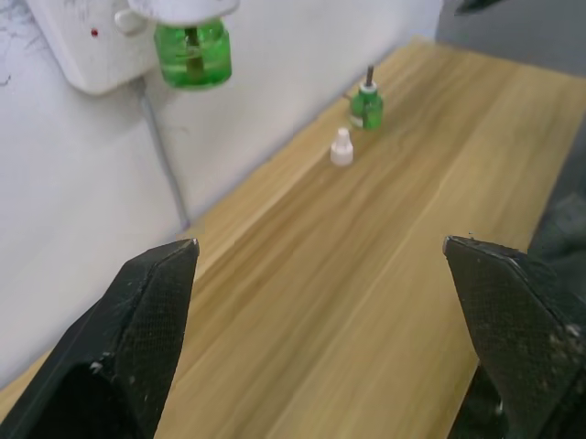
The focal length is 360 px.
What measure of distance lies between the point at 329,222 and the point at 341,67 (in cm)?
25.8

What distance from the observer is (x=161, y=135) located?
0.305 meters

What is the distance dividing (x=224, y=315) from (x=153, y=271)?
25.3cm

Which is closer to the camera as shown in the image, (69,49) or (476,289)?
(476,289)

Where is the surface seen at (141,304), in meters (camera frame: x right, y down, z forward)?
(-0.027, 0.016, 0.066)

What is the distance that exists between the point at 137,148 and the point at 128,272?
9.62 inches

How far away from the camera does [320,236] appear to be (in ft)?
1.184

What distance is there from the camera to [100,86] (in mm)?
219

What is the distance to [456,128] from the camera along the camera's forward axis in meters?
0.458

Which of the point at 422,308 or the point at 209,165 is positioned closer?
the point at 422,308

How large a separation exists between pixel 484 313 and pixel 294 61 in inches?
15.41

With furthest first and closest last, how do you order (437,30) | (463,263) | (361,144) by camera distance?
(437,30) > (361,144) > (463,263)

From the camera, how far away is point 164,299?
0.076m

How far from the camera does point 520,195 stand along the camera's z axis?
1.236 ft

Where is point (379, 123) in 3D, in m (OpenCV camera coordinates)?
(0.115, -0.124, 0.473)

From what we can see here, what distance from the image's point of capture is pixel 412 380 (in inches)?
10.49

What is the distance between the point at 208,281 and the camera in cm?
33.7

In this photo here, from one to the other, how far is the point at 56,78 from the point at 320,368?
26.7 centimetres

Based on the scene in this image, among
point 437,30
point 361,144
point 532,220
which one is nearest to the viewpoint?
point 532,220

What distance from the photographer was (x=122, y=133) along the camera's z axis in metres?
0.273

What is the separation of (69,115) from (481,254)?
0.839 ft

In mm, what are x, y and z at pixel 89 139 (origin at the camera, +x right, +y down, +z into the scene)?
(-142, -55, 255)

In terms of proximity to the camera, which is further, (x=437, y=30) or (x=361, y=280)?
(x=437, y=30)
